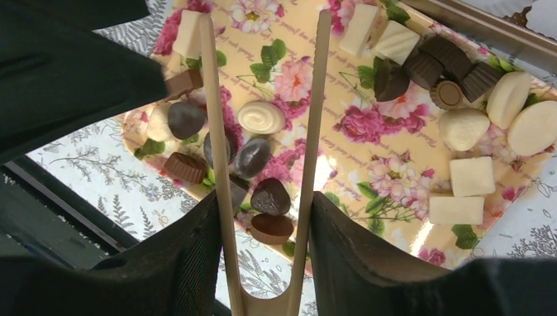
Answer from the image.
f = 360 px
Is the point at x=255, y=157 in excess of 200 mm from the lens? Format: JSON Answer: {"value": true}
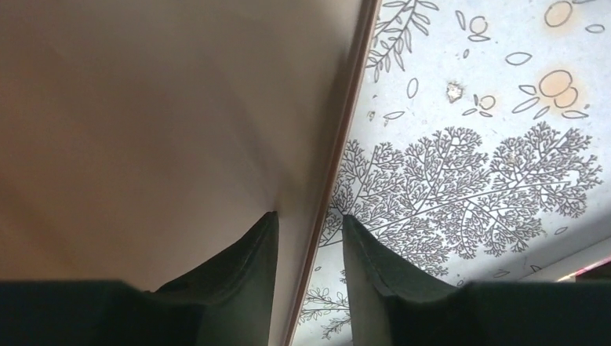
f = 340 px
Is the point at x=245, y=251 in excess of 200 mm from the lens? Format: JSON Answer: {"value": false}
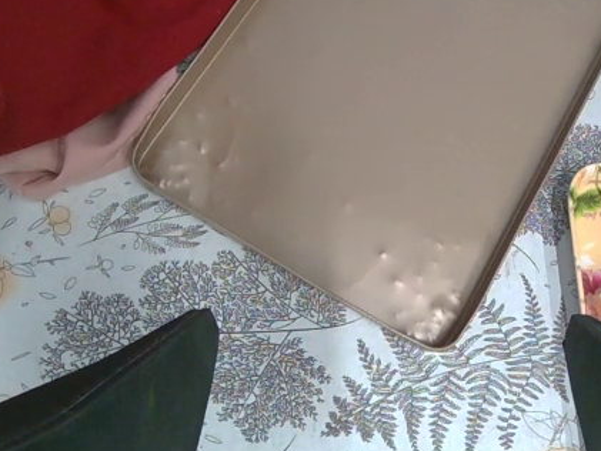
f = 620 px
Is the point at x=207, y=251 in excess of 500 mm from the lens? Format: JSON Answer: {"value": false}
